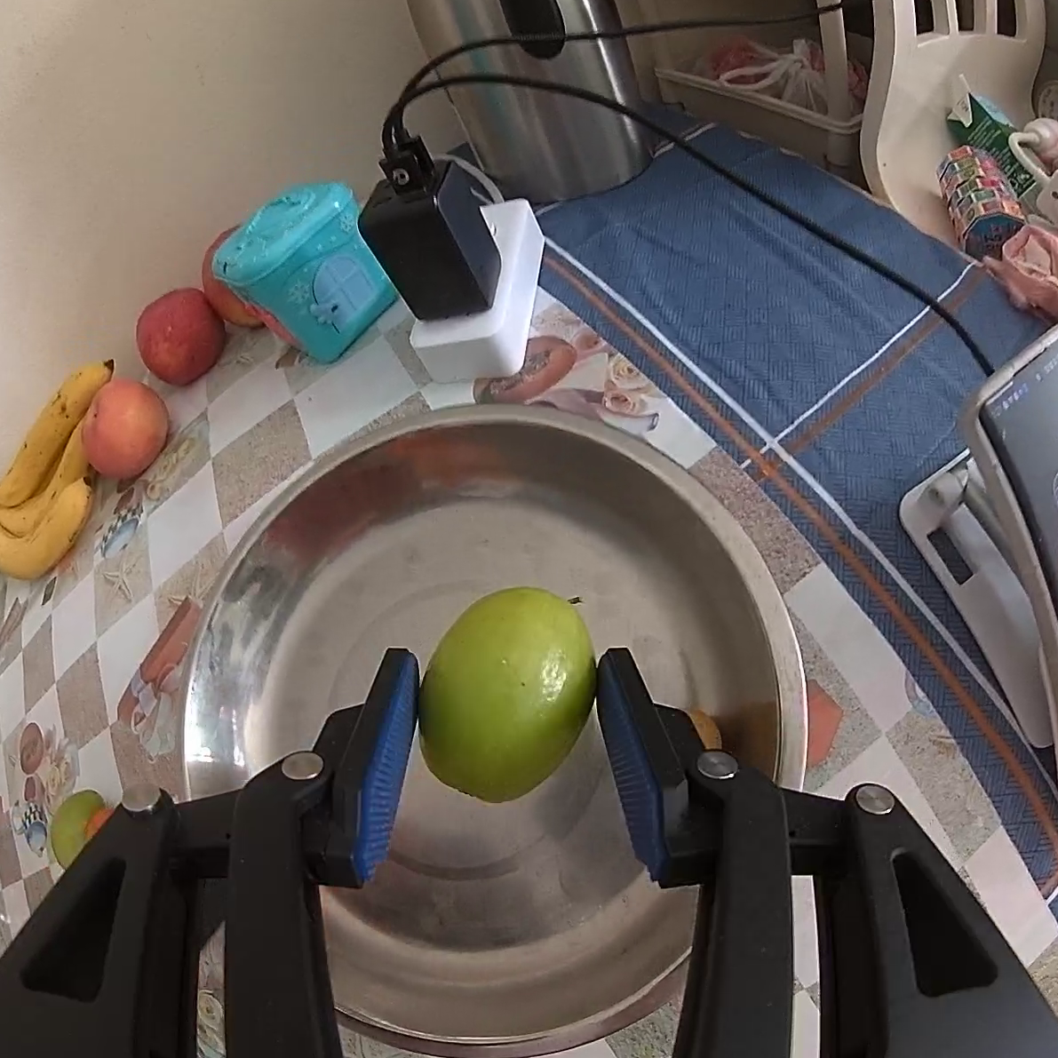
- how wide the green apple near (506, 688) is? Use m.
- 0.038 m
- Say the depth of the steel bowl near (506, 929). Use m.
- 0.150 m
